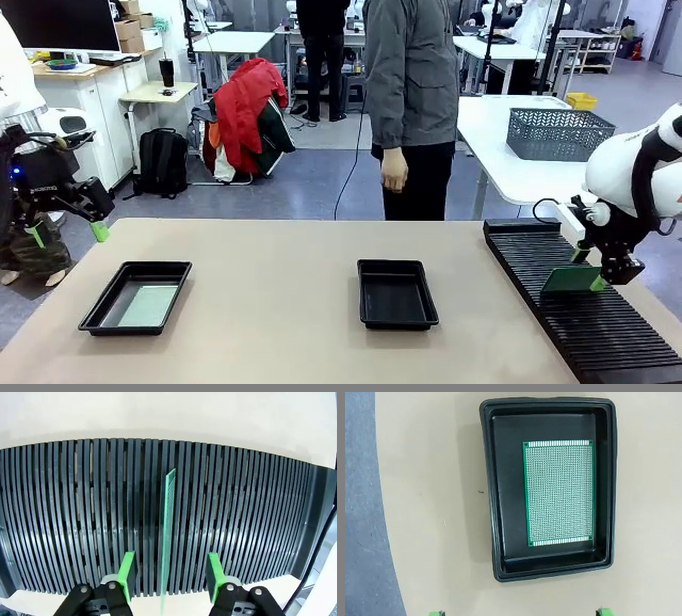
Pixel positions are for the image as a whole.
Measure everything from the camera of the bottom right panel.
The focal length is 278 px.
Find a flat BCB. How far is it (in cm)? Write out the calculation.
Position in the image: (558, 493)
Opposite edges: (557, 440), (562, 544)
Size in pixels = sqrt((562 - 557)**2 + (544 - 440)**2) = 104 px
Physical size ~ 12.0 cm
Distance = focal length * physical size / size in pixels = 278 * 12.0 / 104 = 32.1 cm
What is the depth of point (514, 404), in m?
0.242
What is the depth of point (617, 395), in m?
0.281
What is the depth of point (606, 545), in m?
0.308
